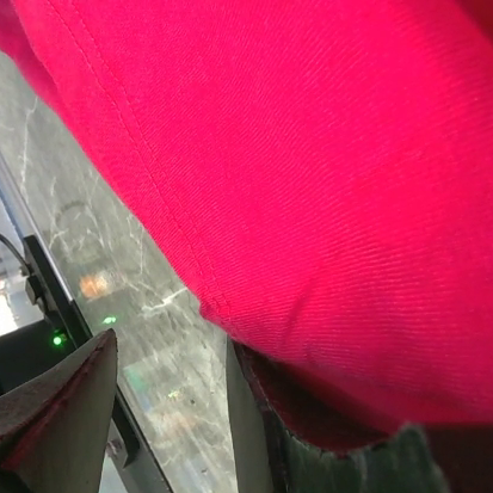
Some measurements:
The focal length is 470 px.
Relative to my fingertips, how far to the side is the red cloth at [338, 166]? Right: 0.028 m.
